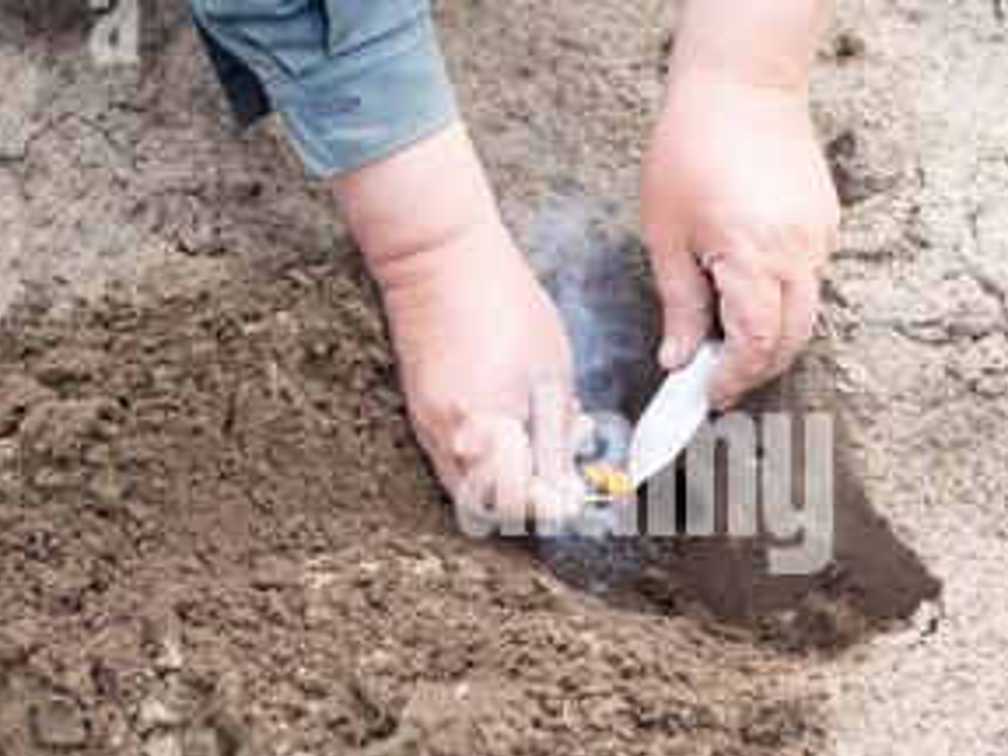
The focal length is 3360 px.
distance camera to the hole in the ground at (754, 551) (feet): 4
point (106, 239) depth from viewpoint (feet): 5
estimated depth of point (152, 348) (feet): 4
